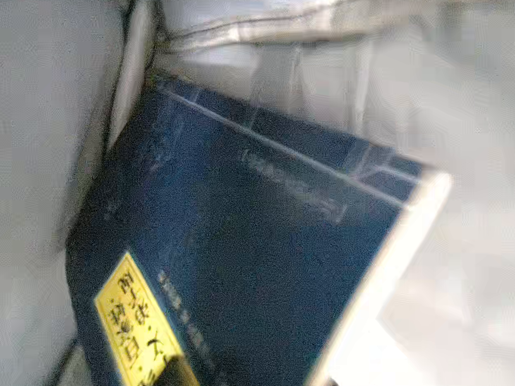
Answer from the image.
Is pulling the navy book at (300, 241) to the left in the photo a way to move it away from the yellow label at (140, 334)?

No.

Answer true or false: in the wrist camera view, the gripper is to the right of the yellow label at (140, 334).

True.

